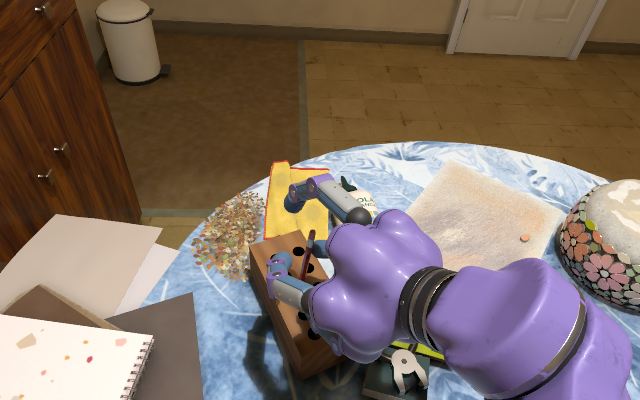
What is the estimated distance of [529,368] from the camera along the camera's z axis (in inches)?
9.09

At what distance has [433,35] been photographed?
2904 mm

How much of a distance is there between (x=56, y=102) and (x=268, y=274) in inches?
34.99

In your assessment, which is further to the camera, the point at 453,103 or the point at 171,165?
the point at 453,103

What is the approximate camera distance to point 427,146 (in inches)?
35.95

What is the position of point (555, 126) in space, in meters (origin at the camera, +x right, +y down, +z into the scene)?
(1.269, -0.396, 2.373)

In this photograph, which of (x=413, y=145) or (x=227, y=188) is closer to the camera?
(x=413, y=145)

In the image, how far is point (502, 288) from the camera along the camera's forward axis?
0.899 feet

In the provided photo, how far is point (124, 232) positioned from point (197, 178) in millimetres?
1217

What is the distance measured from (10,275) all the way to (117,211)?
32.75 inches

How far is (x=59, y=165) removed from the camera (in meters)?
1.055

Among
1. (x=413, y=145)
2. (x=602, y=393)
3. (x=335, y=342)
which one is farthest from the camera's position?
(x=413, y=145)

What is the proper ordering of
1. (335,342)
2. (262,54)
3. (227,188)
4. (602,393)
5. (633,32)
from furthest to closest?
(633,32) > (262,54) > (227,188) > (335,342) > (602,393)

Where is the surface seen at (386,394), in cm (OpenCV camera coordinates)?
(7.9, 23.2, 52.5)

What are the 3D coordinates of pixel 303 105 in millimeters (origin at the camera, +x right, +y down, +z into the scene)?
(-88, -503, 2342)

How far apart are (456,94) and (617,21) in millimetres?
1361

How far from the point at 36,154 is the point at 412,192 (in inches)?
31.64

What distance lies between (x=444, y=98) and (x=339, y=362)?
2.186 m

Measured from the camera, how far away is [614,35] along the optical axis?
297.6cm

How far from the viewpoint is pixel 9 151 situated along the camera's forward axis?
86.2cm

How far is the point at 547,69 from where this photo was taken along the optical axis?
2832 mm

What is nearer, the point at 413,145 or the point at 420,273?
the point at 420,273

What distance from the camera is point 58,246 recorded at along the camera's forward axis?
0.672 metres
